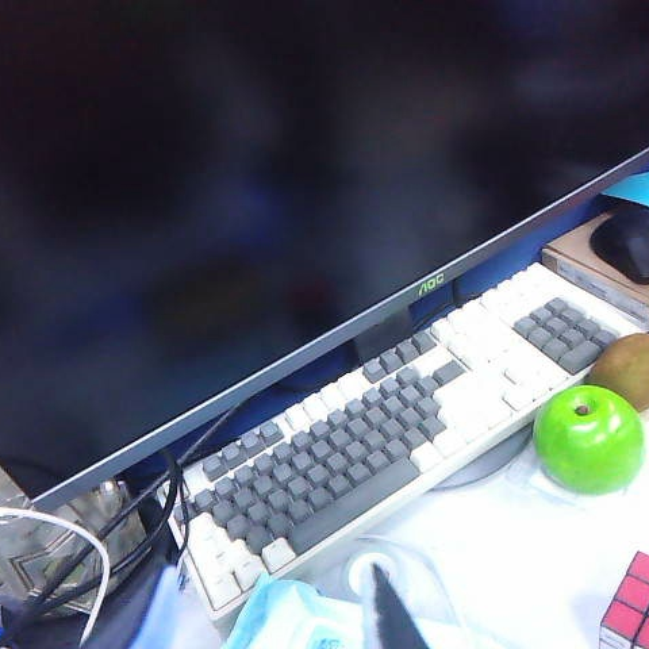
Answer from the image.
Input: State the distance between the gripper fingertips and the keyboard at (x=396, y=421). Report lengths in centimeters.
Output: roughly 44.6 centimeters
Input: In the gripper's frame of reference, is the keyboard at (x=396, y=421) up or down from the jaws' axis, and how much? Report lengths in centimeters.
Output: The TCP, moving up or down in the gripper frame to center on the keyboard at (x=396, y=421), needs to go 25.1 centimeters down.
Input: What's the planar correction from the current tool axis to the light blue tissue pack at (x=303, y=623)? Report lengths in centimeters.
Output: You'd move 0.8 centimeters to the left and 29.9 centimeters down.
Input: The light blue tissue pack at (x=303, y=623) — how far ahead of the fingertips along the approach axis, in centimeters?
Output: Roughly 20.3 centimeters ahead of the tips.
